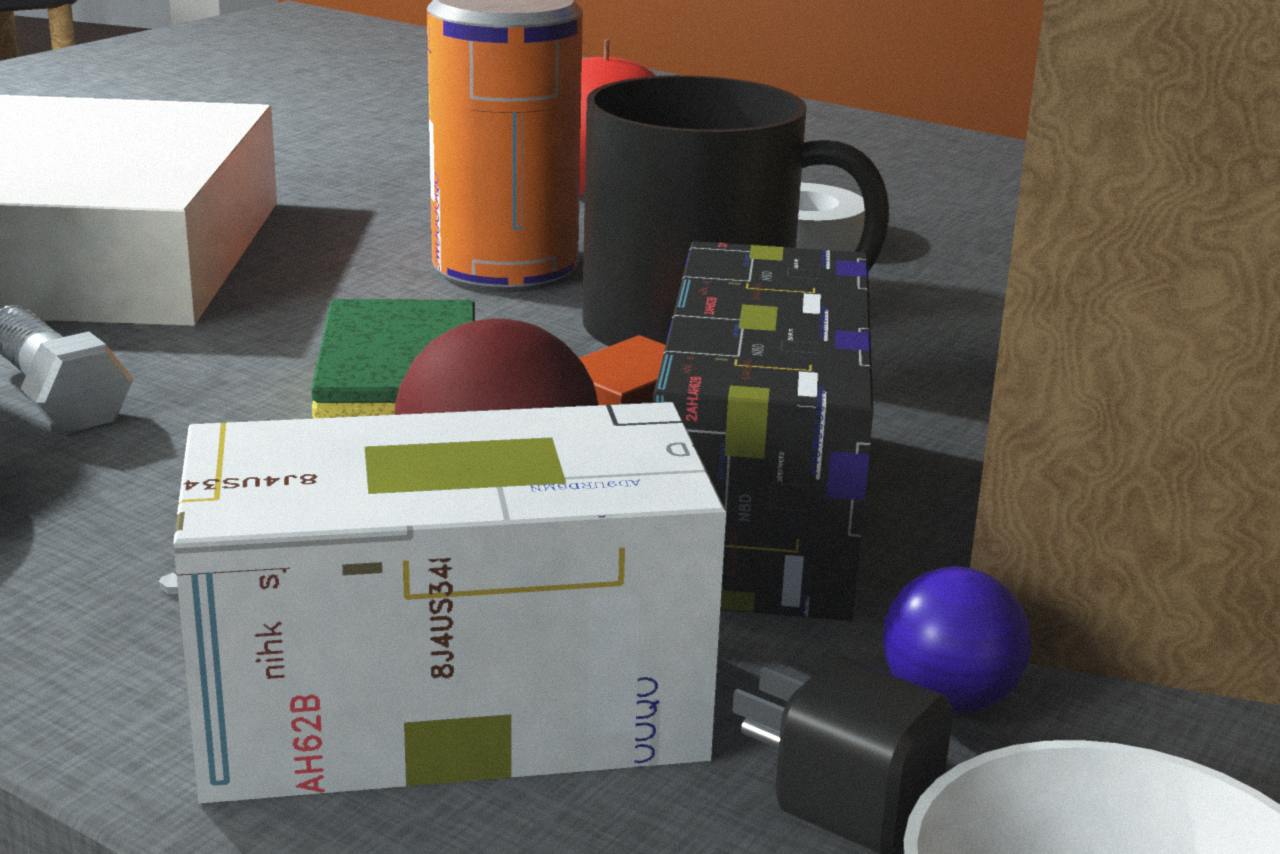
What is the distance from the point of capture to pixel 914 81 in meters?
1.035

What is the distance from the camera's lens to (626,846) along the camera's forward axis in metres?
0.416

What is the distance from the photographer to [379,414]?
1.934 feet

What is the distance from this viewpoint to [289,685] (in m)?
0.414

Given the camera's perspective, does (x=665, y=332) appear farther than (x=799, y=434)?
Yes

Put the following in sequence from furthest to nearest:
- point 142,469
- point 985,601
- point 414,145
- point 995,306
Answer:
point 414,145
point 995,306
point 142,469
point 985,601

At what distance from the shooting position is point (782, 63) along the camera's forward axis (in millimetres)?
1081

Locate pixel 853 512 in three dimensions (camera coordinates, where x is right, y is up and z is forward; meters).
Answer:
(0.062, -0.025, 0.497)

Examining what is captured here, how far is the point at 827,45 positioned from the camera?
1059 mm

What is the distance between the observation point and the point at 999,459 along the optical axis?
0.472m

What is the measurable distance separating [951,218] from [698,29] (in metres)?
0.306

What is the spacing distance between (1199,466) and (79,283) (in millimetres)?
454

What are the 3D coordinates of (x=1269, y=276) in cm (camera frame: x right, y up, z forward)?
(15.9, 3.8, 43.3)

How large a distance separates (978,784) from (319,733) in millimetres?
161

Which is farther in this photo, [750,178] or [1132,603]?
[750,178]

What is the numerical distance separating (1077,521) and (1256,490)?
4.8 cm

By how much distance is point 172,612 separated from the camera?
1.659 feet
